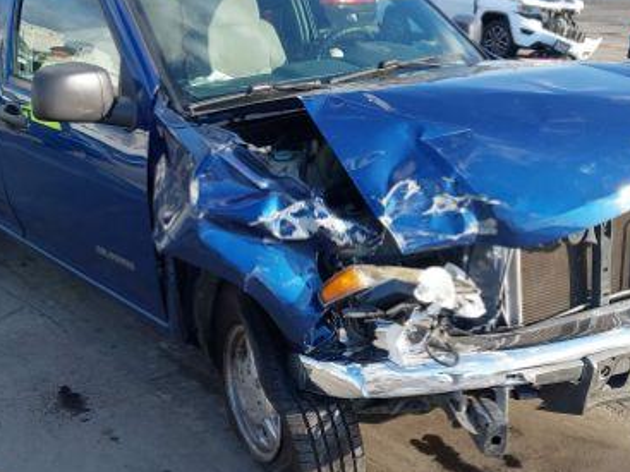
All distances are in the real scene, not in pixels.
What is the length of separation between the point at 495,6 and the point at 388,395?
1534cm

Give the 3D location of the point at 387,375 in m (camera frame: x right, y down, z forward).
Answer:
(0.22, 0.43, 2.87)

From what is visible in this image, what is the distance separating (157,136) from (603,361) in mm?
1841

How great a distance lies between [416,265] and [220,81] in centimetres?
126

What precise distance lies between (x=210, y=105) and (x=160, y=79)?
229mm

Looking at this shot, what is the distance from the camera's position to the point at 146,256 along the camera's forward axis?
151 inches

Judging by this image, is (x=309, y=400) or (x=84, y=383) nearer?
(x=309, y=400)

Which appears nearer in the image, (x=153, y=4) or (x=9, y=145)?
(x=153, y=4)

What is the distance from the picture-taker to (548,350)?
297 cm

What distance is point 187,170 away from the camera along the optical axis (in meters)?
3.33

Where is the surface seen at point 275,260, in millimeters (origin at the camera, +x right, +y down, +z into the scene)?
(-127, 77, 3003)

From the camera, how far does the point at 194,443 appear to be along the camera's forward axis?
3.88 meters

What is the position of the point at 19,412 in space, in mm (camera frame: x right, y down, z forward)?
(-1311, 785, 4158)

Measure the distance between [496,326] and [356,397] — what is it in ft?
1.77

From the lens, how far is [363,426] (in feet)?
13.3

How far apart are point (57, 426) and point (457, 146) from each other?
2.18 m

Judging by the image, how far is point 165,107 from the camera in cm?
364

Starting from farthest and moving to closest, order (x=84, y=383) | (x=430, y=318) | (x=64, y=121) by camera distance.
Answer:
(x=84, y=383)
(x=64, y=121)
(x=430, y=318)

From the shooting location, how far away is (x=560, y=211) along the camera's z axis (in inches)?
112

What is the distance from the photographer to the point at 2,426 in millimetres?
4045

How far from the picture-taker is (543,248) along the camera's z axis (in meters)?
3.15

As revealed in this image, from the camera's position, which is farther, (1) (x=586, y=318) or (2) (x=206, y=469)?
(2) (x=206, y=469)

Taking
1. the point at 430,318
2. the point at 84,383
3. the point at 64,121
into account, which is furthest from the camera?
the point at 84,383
